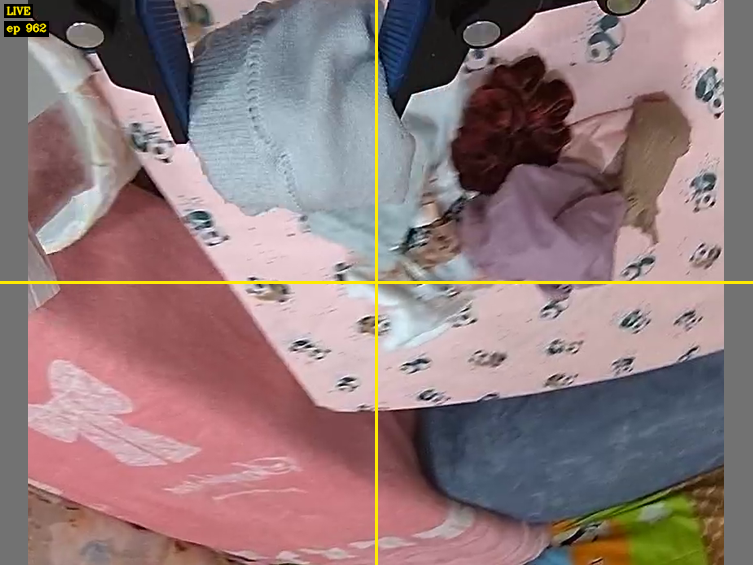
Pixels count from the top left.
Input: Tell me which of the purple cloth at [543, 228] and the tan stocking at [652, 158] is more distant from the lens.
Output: tan stocking
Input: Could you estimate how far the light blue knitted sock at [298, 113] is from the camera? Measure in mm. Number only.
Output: 94
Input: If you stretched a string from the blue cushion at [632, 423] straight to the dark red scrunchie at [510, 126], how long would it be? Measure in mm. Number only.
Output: 537
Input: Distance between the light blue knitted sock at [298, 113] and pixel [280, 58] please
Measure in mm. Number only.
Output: 12
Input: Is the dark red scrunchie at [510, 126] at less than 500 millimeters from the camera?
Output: yes
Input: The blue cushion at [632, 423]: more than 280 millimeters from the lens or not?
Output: yes
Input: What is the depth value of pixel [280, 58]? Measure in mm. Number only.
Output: 92
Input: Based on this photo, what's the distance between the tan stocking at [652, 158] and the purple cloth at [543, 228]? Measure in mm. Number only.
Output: 128
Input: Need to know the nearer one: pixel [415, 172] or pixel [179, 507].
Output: pixel [415, 172]
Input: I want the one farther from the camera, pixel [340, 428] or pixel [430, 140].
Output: pixel [340, 428]
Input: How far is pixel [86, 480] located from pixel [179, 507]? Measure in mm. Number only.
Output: 174
